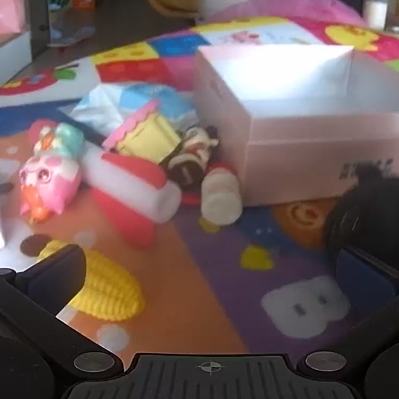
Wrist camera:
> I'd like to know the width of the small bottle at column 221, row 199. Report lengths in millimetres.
26 mm
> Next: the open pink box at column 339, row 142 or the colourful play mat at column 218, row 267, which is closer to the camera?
The colourful play mat
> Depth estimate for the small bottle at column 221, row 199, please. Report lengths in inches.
9.7 in
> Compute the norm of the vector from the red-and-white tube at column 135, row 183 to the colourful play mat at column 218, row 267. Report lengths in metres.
0.074 m
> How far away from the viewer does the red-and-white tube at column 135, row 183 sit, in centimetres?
24.5 cm
